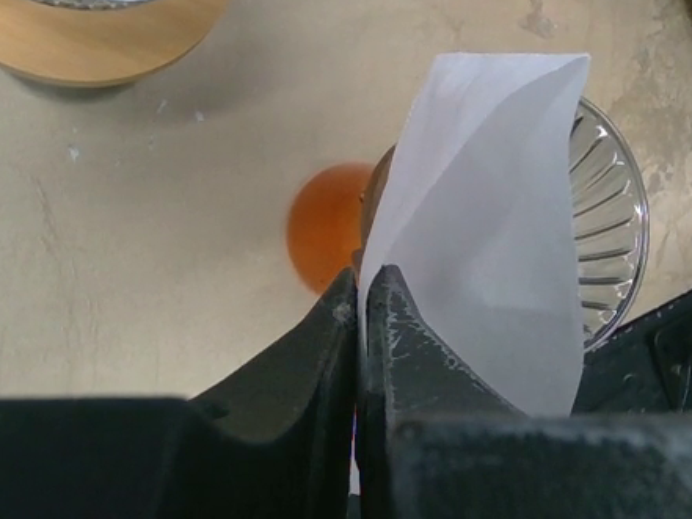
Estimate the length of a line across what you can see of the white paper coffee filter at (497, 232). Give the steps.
Real size ≈ 4.3 cm
Edges: (373, 231), (572, 234)
Apparent size = √((572 − 373)² + (234 − 231)²) = 199 px
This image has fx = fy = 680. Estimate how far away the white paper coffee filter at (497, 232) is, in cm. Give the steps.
Depth = focal length × real size / apparent size = 680 × 4.3 / 199 = 14.7 cm
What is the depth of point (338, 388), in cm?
9.1
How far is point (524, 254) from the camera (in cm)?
14.5
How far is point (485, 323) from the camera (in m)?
0.147
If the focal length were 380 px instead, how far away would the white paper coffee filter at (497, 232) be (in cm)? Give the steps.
Depth = focal length × real size / apparent size = 380 × 4.3 / 199 = 8.2 cm
